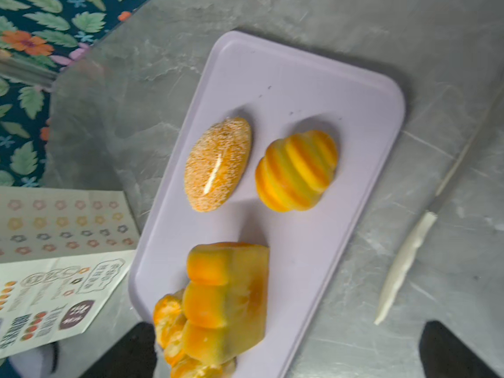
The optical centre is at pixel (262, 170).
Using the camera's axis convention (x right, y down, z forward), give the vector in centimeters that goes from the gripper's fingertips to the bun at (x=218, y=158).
(-7.0, -5.8, 21.6)
